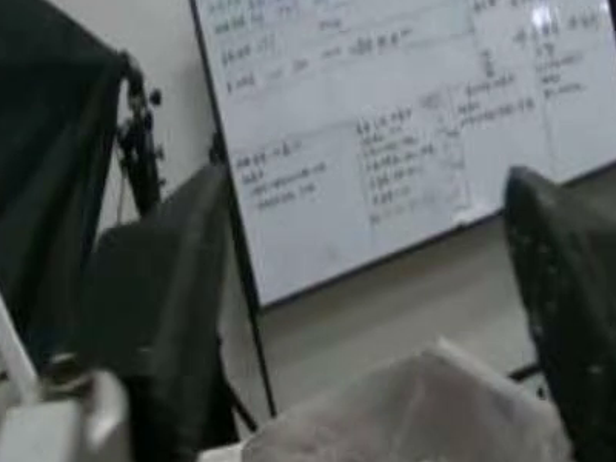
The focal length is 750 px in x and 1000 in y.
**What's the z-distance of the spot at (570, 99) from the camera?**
8.5 ft

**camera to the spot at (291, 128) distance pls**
7.8 ft

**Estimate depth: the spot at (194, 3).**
7.6 ft

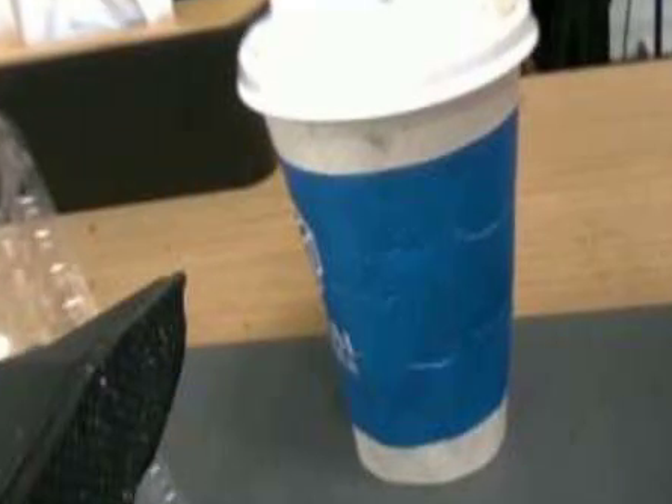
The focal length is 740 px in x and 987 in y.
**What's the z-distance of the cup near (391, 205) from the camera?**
0.7 ft

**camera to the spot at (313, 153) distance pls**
0.7 ft

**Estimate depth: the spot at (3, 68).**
1.5 ft

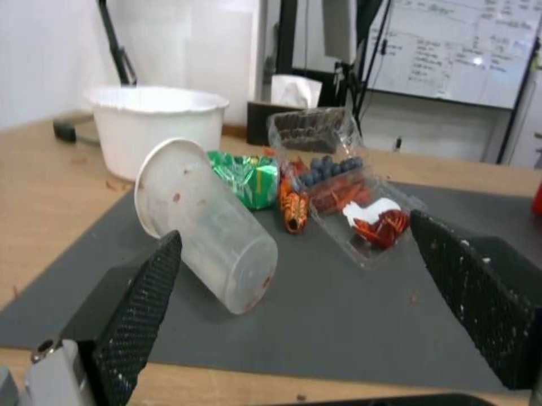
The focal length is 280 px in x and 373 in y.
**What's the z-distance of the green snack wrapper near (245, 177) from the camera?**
1.2 ft

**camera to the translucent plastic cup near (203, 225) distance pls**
0.8 ft

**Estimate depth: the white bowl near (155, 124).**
1.3 ft

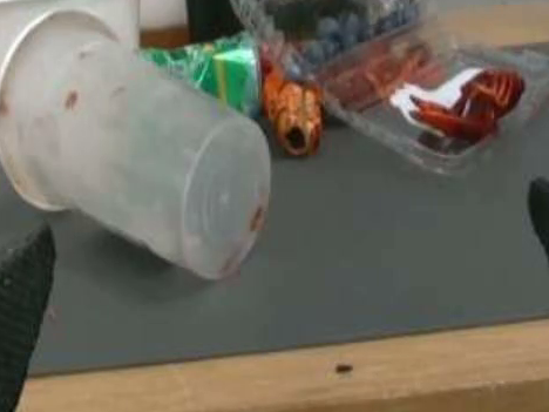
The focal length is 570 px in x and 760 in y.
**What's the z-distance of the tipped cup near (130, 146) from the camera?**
0.8 ft

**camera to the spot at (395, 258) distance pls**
0.9 ft

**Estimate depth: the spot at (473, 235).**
0.9 ft

